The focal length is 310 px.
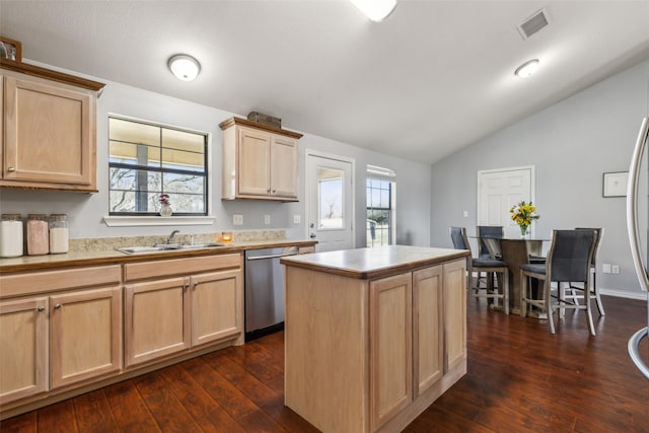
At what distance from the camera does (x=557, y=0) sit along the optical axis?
112 inches

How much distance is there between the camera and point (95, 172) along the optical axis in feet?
7.52

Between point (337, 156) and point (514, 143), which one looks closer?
point (337, 156)

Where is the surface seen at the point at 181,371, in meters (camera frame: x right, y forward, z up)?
(-1.08, 2.35, -1.16)

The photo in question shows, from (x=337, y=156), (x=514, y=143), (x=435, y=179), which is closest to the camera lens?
(x=337, y=156)

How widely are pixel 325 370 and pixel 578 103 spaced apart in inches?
219

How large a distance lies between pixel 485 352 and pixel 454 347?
74 centimetres

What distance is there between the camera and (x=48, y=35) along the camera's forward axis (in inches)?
84.4

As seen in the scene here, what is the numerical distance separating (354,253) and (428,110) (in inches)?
120

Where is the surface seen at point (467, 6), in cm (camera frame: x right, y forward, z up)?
(124, 270, 181)

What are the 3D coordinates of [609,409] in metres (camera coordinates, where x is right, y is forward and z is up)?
(1.69, 1.86, -1.14)

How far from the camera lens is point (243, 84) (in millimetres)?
3025

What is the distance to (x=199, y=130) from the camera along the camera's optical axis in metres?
3.14

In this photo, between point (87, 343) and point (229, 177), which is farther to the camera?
point (229, 177)

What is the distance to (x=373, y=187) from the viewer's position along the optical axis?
5.27 meters

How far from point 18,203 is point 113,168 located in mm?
674

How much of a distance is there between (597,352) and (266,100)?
3826mm

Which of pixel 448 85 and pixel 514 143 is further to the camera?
pixel 514 143

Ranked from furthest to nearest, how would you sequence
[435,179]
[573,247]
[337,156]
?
[435,179] > [337,156] > [573,247]

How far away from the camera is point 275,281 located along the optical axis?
3.07m

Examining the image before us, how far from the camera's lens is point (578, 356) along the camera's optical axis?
256 centimetres

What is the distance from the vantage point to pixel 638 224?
910 mm

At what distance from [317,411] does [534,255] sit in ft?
11.6
